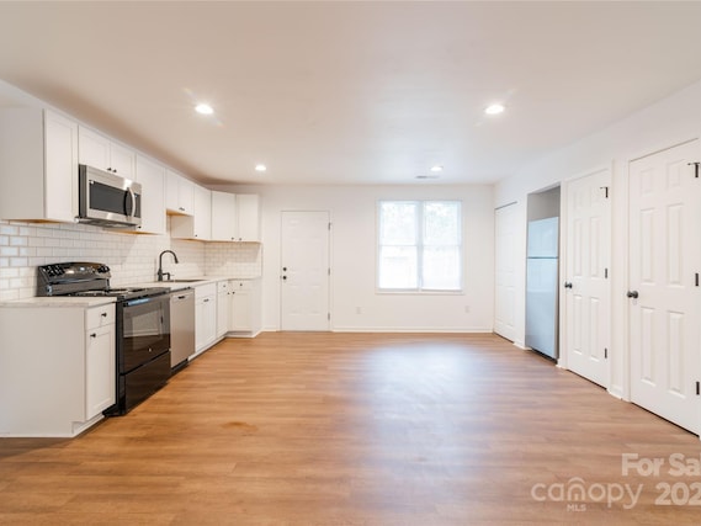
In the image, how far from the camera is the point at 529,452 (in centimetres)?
229

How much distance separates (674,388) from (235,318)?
17.2ft

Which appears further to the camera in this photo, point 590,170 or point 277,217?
point 277,217

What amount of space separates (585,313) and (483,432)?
80.2 inches

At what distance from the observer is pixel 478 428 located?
263cm

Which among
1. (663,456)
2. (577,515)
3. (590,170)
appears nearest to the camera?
(577,515)

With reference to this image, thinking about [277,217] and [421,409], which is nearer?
[421,409]

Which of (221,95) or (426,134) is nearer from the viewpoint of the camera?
(221,95)

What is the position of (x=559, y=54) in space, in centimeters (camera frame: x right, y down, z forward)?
(129, -128, 216)

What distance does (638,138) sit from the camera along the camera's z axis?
119 inches

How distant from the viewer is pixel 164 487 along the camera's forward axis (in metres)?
1.97

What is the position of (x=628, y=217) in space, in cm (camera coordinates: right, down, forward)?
(247, -40, 311)

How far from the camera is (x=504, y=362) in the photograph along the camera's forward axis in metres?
4.30

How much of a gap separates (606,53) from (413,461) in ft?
9.10

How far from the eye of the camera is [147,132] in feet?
11.7

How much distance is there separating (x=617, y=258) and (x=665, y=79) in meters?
1.48

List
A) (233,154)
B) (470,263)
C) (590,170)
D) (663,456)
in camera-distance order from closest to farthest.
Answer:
1. (663,456)
2. (590,170)
3. (233,154)
4. (470,263)

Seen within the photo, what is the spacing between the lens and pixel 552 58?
7.22 feet

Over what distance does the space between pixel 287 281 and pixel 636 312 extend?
15.7 ft

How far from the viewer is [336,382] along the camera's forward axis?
143 inches

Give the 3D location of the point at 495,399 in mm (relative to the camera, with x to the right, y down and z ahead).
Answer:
(1306, 1229, 3164)

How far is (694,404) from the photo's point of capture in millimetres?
2500

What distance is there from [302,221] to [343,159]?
1928mm
